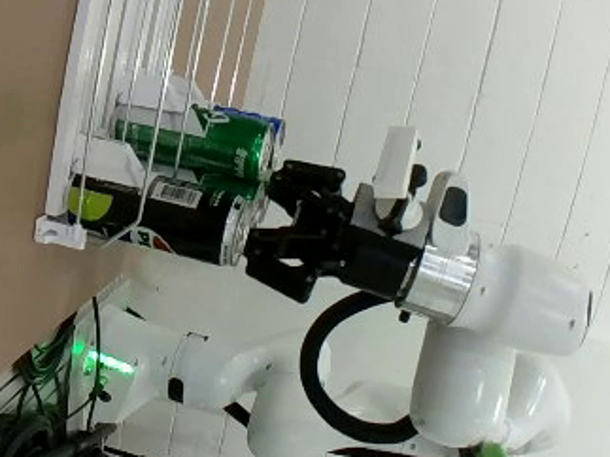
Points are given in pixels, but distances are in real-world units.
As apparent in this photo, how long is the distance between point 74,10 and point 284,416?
0.710 meters

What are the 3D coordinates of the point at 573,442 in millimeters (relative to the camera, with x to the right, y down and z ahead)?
(945, 745, 2201)

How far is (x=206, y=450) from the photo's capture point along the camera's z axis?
2366mm

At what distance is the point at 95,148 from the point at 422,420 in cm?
37.3

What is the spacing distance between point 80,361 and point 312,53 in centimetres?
137.0

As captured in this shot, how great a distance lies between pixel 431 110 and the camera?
6.814ft

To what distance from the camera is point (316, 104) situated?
6.896 ft

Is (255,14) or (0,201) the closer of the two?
(0,201)

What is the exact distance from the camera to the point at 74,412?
1.012m

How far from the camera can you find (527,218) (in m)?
2.114

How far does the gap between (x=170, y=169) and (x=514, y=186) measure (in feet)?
5.687

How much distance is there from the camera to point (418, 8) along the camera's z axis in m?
2.021

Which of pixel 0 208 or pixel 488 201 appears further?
pixel 488 201

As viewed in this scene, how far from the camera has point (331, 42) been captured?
2065 millimetres

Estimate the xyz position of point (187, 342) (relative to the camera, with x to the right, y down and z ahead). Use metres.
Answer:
(-0.183, 0.178, 1.052)

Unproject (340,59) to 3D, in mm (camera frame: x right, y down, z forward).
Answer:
(111, -522, 2071)

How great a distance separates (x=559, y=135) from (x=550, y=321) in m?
1.640

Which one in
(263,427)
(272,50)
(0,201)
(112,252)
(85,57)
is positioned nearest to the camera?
(0,201)

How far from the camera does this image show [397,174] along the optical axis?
53.3cm

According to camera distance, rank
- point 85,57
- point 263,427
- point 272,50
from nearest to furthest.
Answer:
1. point 85,57
2. point 263,427
3. point 272,50

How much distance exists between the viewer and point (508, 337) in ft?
1.889

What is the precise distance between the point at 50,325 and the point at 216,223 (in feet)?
0.615

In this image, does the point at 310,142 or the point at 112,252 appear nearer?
the point at 112,252
